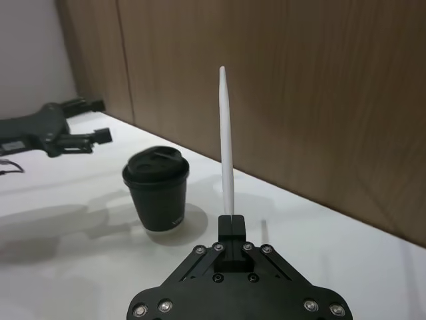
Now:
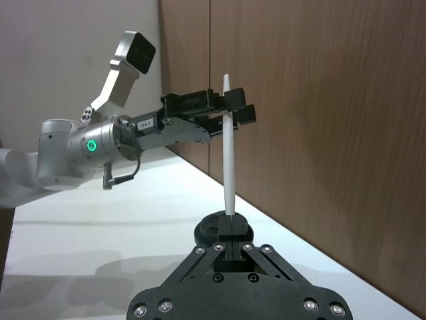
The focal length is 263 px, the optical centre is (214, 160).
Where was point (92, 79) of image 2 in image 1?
out of view
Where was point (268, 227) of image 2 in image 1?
[205, 166]
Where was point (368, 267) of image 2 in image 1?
[302, 183]
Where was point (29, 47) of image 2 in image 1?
out of view
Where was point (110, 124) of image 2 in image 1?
out of view
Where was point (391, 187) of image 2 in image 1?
[318, 98]
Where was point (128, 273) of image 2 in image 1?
[53, 238]
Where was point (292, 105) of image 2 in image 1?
[215, 27]
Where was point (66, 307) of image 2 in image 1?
out of view
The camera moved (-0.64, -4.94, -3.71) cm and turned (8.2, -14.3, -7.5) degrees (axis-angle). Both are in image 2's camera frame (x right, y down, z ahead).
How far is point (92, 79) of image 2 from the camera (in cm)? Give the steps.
In image 1: out of view, so can't triangulate
Depth by eye ≈ 89.2 cm
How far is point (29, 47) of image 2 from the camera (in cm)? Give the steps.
In image 1: out of view, so can't triangulate
Depth by eye ≈ 78.4 cm
